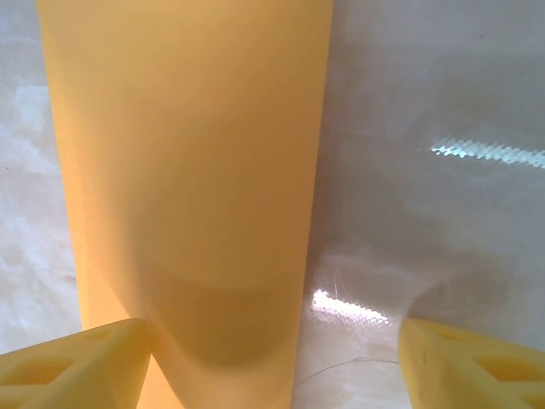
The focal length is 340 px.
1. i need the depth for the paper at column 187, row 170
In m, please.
0.090 m
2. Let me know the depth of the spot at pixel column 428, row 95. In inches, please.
3.0 in
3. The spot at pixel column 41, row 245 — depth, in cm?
12.2 cm
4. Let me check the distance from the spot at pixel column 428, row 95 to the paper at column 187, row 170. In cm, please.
6.2 cm
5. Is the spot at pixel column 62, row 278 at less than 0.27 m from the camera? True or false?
True
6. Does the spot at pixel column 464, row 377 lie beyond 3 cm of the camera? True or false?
True
